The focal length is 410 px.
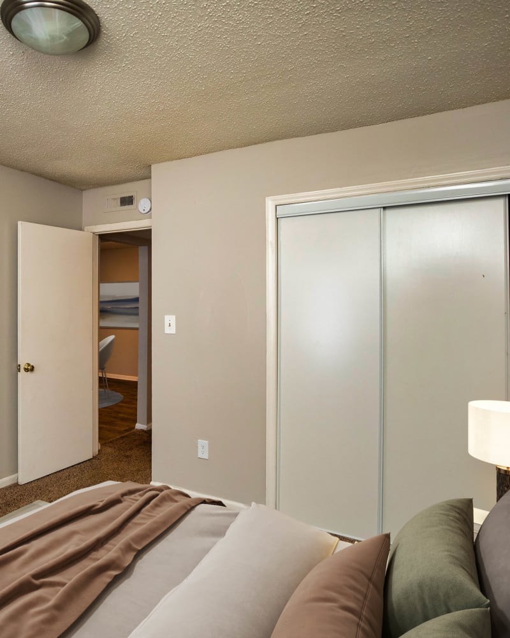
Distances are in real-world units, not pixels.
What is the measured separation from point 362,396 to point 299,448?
0.54 m

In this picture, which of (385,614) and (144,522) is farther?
(144,522)

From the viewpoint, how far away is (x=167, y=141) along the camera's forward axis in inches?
105

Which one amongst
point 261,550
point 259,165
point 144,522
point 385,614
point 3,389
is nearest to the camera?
point 385,614

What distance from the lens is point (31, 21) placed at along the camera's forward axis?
148 cm

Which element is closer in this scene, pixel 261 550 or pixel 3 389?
pixel 261 550

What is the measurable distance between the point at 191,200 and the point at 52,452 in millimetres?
2401

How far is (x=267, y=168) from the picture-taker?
2.72 m

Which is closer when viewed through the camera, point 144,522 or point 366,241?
point 144,522

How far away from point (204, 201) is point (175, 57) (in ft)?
3.97

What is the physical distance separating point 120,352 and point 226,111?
6.69 meters

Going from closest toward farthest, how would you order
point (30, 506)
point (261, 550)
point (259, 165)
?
point (261, 550) → point (30, 506) → point (259, 165)

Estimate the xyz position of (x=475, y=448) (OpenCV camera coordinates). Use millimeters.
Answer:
(947, 558, 1763)

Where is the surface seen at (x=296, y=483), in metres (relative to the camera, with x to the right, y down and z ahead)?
(0.27, 1.06, 2.64)

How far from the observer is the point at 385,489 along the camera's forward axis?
7.93ft

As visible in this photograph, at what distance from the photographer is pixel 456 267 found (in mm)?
2264

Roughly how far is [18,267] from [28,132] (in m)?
1.11

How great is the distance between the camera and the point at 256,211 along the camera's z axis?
275cm

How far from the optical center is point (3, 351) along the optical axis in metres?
3.25

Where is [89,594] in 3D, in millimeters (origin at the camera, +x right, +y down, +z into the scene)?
(-449, 747, 1113)

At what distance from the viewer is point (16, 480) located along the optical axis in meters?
3.29

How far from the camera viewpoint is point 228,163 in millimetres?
2840

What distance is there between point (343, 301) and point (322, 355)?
363 mm
